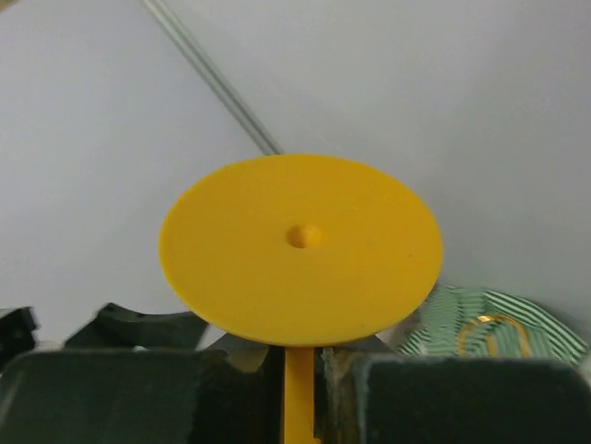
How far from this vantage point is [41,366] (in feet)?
0.113

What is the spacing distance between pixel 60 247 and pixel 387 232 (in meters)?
0.773

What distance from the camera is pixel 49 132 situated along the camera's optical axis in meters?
0.707

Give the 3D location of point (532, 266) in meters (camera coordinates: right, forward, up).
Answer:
(0.345, 0.555, -0.065)

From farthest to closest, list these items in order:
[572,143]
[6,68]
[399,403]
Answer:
[6,68]
[572,143]
[399,403]

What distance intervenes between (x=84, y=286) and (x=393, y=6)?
2.298ft

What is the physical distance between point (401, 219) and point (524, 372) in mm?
76

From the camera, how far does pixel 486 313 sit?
682 mm

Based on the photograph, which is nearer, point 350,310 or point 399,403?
point 399,403

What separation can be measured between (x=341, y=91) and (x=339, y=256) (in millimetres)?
520

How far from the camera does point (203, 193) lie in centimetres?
11.3

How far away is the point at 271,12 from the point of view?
559 mm

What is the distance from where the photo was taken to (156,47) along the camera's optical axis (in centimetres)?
77.3

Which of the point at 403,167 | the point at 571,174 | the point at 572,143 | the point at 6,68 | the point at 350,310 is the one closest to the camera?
the point at 350,310

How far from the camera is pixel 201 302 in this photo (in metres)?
0.084

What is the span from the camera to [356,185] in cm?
11.7

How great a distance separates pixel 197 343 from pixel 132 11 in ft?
2.246

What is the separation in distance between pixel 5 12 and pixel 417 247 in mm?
853

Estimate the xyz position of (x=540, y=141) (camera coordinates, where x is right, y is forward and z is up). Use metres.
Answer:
(0.255, 0.399, 0.084)

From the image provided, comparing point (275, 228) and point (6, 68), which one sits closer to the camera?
point (275, 228)

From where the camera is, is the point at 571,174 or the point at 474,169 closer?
the point at 571,174

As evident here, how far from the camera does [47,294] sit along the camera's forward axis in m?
0.720

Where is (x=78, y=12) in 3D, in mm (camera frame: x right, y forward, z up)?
(-392, 715, 378)
